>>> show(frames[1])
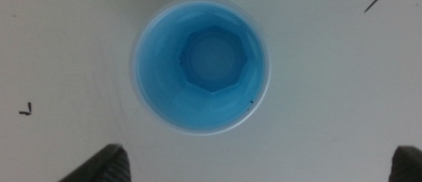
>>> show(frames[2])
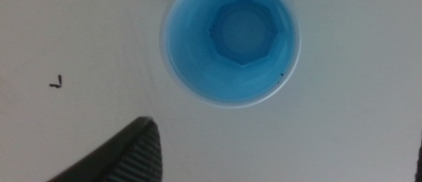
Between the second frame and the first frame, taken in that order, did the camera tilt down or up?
up
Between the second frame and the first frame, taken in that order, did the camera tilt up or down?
up
